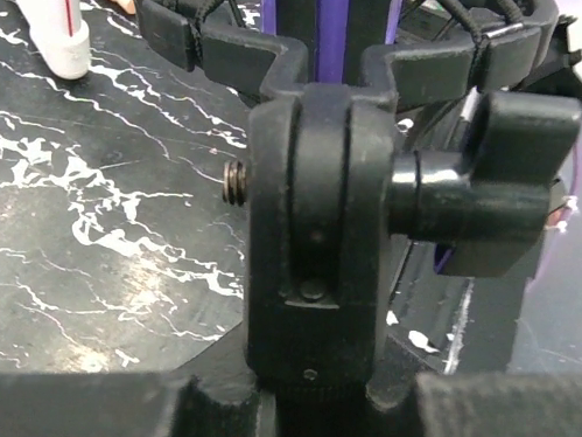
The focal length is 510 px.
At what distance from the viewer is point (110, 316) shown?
35.6 centimetres

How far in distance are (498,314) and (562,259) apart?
112 mm

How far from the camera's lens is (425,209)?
64 millimetres

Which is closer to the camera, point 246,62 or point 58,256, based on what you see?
point 246,62

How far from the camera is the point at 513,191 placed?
6.3 cm

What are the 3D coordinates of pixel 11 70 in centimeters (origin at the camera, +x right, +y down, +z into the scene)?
(-22.5, -11.9, 41.8)

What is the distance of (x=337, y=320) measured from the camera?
0.063m

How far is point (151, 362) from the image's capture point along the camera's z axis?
1.146ft

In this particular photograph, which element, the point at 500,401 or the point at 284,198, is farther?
the point at 284,198

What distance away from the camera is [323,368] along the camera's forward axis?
0.218 feet

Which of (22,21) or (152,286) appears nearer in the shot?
(152,286)

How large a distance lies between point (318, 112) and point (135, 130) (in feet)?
1.290

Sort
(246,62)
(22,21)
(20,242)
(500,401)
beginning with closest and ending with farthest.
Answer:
(500,401) < (246,62) < (20,242) < (22,21)

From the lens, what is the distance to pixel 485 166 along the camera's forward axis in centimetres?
6.2

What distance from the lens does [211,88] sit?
1.532ft

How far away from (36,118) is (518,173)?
0.419 m

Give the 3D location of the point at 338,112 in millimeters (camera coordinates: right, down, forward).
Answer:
(6, -13, 61)

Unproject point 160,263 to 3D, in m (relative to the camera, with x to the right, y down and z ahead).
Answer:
(-0.097, 0.034, 0.382)

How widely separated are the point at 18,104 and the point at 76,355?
20.6 cm

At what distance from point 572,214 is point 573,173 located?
0.057 meters

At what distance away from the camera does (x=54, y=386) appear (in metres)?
0.034

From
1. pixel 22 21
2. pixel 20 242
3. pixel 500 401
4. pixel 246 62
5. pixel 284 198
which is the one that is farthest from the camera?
pixel 22 21

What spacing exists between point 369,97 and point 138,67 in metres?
0.432
